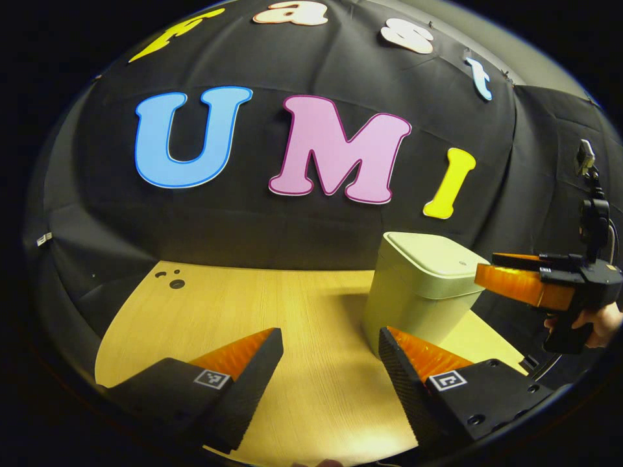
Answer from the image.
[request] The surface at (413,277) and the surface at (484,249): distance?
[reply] Looks like 27.9 in.
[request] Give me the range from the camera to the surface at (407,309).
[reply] That's 12.5 in.
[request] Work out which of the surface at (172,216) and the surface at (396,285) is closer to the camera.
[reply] The surface at (396,285) is closer to the camera.
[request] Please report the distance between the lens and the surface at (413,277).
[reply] Looks like 11.9 in.
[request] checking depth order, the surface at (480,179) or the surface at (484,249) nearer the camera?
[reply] The surface at (480,179), it seems.
